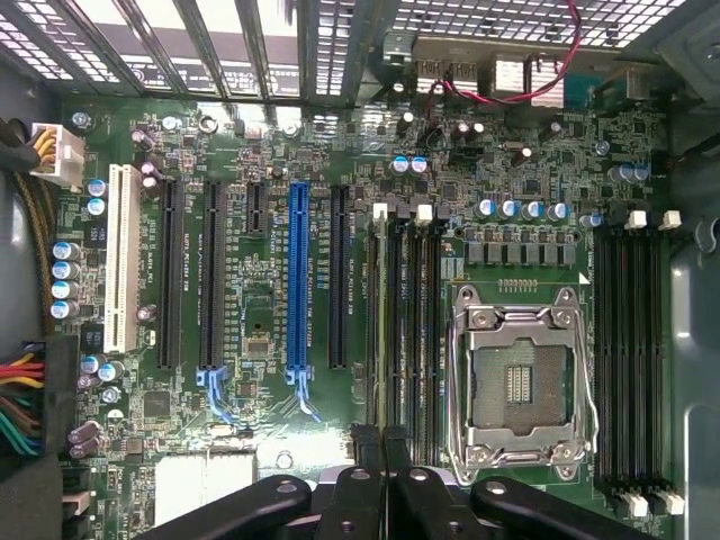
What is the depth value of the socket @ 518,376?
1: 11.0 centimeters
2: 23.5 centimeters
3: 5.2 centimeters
2
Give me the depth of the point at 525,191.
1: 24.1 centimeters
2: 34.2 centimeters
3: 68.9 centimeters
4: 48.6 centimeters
1
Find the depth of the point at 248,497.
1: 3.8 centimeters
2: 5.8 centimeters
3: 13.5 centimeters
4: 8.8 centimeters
4
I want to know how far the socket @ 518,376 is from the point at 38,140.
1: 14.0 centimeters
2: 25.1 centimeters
2
